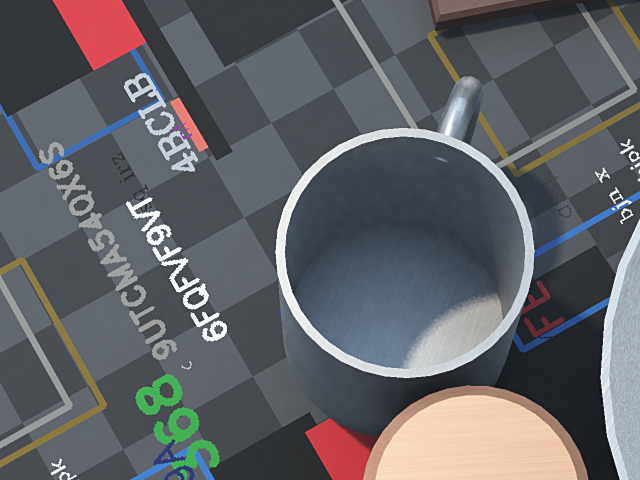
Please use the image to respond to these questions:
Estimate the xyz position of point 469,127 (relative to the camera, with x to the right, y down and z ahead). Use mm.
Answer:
(54, -41, 871)

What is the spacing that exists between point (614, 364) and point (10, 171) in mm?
242

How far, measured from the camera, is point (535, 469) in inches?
30.44

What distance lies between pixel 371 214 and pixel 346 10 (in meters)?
0.090

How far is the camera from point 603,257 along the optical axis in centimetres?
90.5

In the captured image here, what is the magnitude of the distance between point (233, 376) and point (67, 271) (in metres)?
0.075

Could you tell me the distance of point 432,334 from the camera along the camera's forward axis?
35.18 inches

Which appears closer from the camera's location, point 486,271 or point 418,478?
point 418,478

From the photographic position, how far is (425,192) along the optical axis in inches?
33.96

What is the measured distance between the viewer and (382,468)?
77.3cm

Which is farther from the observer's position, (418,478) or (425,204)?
(425,204)

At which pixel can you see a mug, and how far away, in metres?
(402, 268), 0.900 metres

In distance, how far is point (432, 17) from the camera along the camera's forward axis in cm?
92.7

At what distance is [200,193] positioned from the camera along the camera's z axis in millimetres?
913

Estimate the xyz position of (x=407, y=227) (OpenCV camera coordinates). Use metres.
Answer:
(0.033, -0.005, 0.904)

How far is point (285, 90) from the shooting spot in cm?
92.3

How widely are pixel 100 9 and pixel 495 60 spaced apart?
154 millimetres
